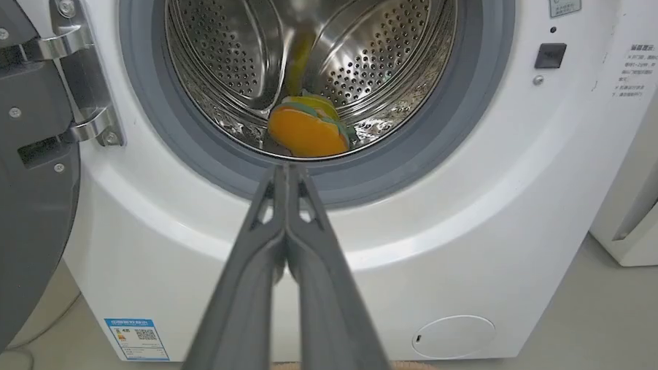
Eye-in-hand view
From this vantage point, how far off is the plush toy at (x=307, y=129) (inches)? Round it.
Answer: The plush toy at (x=307, y=129) sits about 23 inches away.
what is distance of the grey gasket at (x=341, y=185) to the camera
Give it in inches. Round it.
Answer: Maybe 16 inches.
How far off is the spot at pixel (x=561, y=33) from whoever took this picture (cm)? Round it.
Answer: 31 centimeters from the camera.
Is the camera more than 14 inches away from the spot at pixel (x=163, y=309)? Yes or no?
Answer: yes
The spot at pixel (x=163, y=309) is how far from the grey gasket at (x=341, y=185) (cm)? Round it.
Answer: Approximately 29 centimeters.
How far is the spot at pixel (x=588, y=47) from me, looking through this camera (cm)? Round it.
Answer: Roughly 31 centimeters.
